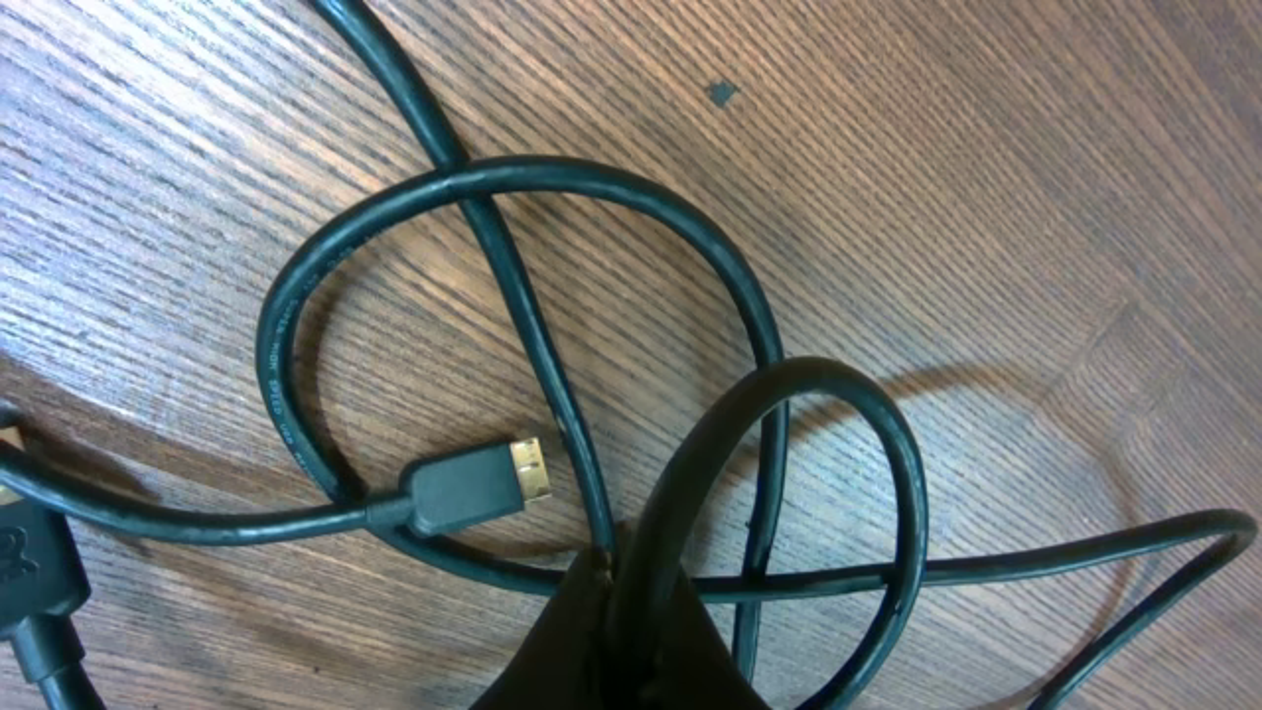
**Hey, how wide's the plug at pixel (470, 486)? Reply in plain English.**
roughly 1.5 cm

**The plug at pixel (470, 486) is how far from the camera? Reply in plain English.**
Around 12.3 cm.

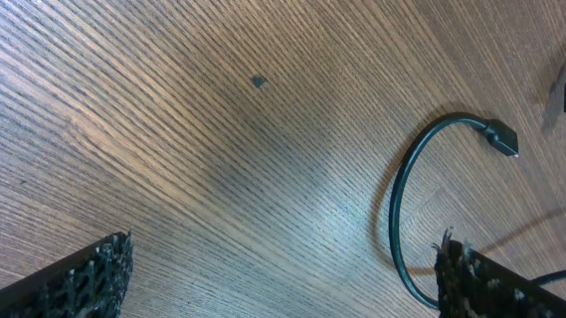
**Hey, how wide's the small plug at pixel (501, 135)? Reply in plain English.**
roughly 1.5 cm

**The small plug at pixel (501, 135) is how far from the camera? Reply in plain English.**
Around 18.5 cm.

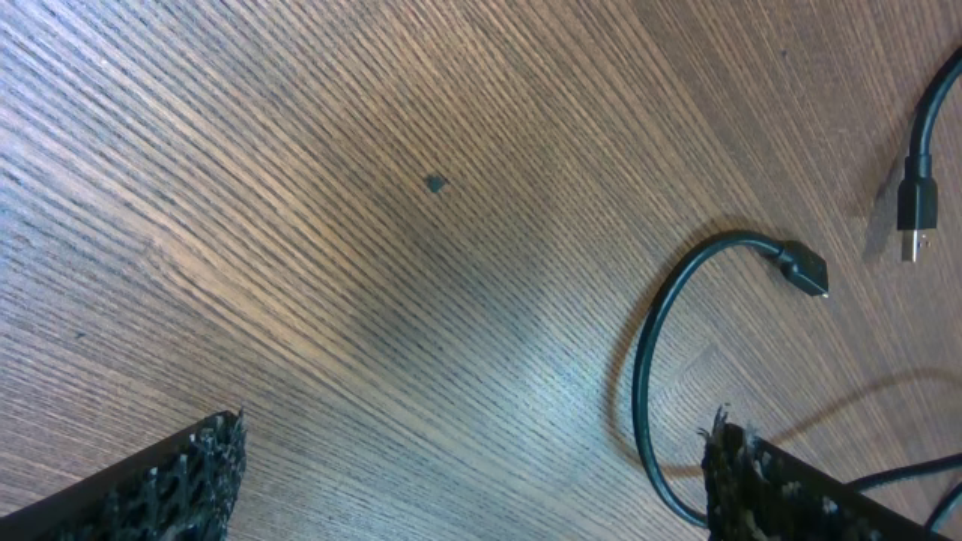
**The small plug at pixel (803, 268) is how far from the camera? Reply in plain English.**
Around 18.5 cm.

